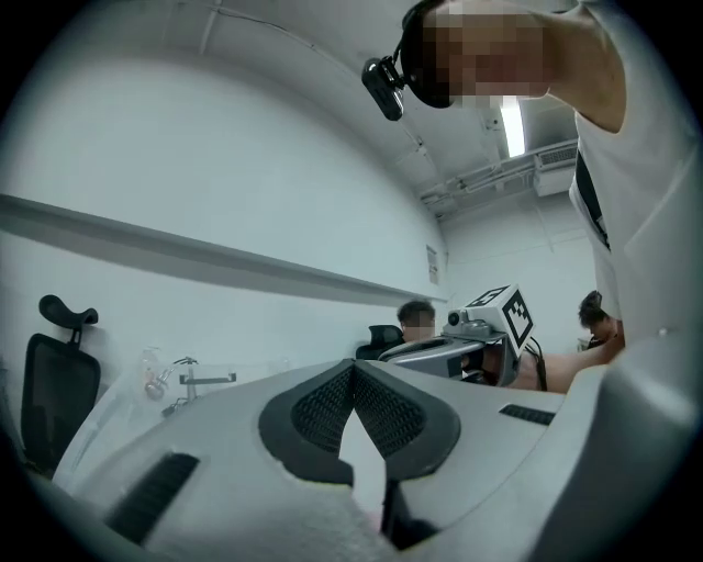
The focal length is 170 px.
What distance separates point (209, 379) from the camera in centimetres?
36.4

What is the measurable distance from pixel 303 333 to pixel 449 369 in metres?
0.98

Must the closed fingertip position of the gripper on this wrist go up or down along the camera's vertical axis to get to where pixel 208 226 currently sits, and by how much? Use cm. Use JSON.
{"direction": "up", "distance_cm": 29.3}

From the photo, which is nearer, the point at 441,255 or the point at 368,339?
the point at 368,339

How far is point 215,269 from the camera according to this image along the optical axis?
0.72 metres

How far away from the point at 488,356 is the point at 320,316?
102.7 centimetres

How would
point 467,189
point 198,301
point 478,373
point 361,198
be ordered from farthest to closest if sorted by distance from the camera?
point 467,189 > point 361,198 > point 198,301 > point 478,373

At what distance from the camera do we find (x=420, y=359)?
14.2 centimetres

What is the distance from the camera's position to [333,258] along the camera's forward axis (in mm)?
1042

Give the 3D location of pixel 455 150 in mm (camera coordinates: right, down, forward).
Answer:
(1269, -1575, 1529)

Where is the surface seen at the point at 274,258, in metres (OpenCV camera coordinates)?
(-0.390, -0.109, 0.798)

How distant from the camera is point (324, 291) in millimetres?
1142

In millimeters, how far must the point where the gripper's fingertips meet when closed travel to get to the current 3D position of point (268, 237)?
845

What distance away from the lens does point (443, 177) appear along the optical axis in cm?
187.0

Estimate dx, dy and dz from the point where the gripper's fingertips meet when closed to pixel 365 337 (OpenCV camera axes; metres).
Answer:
(0.109, 0.421, 1.215)

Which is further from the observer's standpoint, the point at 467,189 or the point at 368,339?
the point at 467,189

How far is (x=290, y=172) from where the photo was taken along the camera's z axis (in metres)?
0.91

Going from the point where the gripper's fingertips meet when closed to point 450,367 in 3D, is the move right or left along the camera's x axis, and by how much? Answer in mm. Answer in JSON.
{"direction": "right", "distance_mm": 88}

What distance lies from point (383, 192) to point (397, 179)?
0.49 meters

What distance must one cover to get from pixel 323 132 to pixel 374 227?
959 mm

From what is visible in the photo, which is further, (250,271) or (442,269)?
(442,269)

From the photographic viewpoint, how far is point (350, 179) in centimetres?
126.9

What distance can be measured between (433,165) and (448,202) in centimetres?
80.7

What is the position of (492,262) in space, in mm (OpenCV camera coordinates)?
(2007, -243, 1942)

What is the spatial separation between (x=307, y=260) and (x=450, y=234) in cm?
249.8

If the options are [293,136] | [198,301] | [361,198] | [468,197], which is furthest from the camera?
[468,197]

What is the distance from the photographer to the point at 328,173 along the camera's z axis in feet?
3.67
